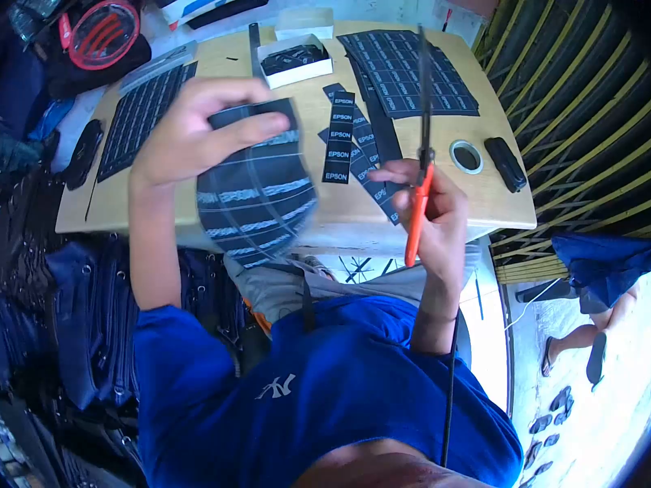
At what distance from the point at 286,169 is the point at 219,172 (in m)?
0.055

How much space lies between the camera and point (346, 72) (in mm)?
418

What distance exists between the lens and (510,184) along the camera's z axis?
0.343 m

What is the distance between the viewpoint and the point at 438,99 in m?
0.393

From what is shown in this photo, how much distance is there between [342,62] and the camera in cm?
42.4

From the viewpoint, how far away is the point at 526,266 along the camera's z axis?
0.770 m

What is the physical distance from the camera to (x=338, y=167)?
37.7cm

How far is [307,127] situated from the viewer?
390 mm

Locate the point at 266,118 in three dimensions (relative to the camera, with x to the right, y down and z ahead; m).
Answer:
(-0.036, -0.077, 0.137)

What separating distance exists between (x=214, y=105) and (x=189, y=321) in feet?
0.894

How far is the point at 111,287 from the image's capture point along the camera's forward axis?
449 mm

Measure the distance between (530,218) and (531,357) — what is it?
1.181m

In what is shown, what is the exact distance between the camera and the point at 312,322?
48.4 centimetres

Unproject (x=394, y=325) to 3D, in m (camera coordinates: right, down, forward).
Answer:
(0.143, 0.167, 0.482)

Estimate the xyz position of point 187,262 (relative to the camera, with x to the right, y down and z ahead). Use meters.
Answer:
(-0.479, 0.063, 0.775)
